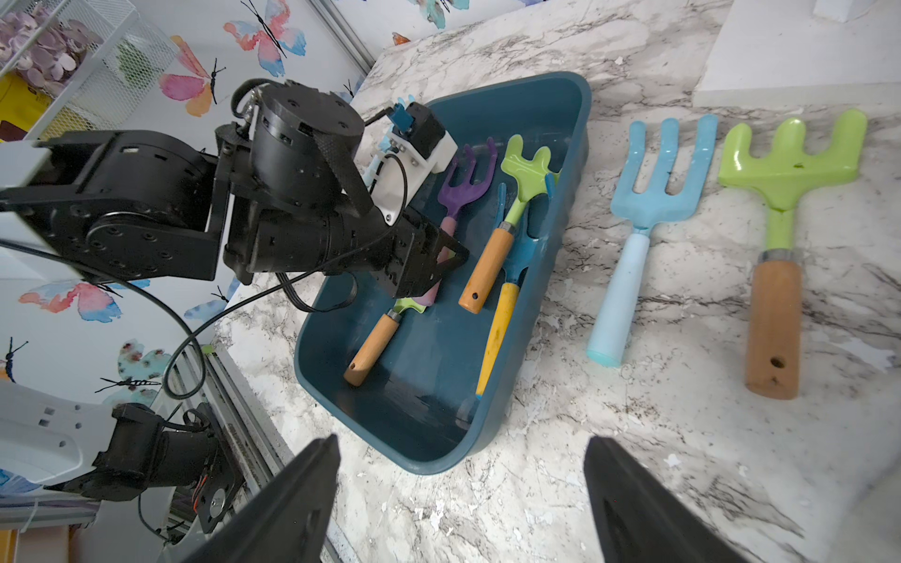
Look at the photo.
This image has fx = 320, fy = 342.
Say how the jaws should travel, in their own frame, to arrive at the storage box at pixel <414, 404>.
Left: 1.6 inches, down: 6.2 inches and forward: 6.6 inches
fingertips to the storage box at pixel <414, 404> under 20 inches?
Yep
